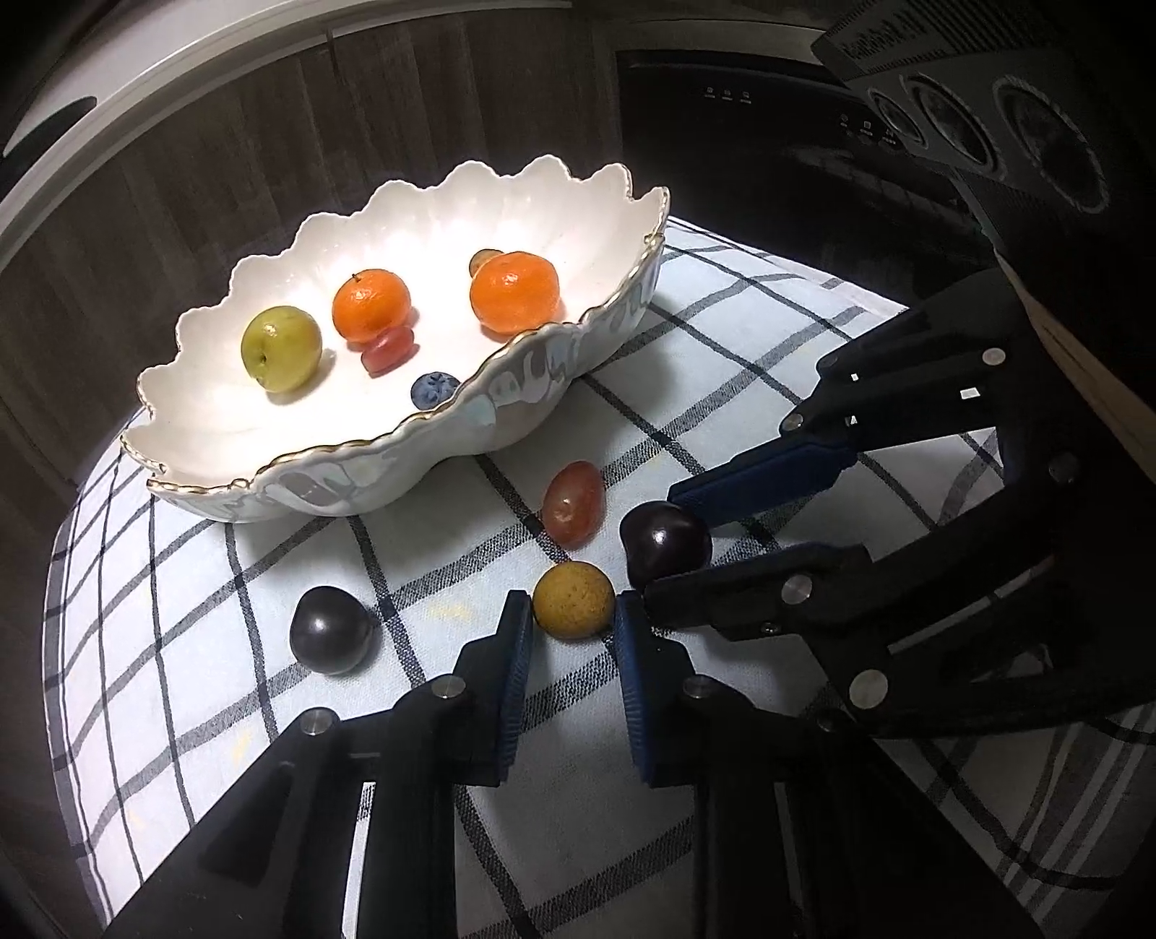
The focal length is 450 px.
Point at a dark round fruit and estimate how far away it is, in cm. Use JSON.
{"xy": [332, 630], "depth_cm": 11.6}
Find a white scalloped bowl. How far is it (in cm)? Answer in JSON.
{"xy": [347, 485], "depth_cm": 10.7}
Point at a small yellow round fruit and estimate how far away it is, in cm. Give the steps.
Location: (574, 600)
Endpoints: (532, 602), (614, 602)
Size in pixels = 614 - 532 = 82 px
Physical size ~ 2.3 cm
Distance = focal length * physical size / size in pixels = 450 * 2.3 / 82 = 12.6 cm
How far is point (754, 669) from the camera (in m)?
0.11
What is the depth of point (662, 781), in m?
0.07
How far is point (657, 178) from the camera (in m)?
0.56
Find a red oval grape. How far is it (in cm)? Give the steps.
Location: (573, 504)
Endpoints: (558, 545), (590, 462)
Size in pixels = sqrt((590 - 558)**2 + (545 - 462)**2) = 89 px
Physical size ~ 3.0 cm
Distance = focal length * physical size / size in pixels = 450 * 3.0 / 89 = 15.2 cm
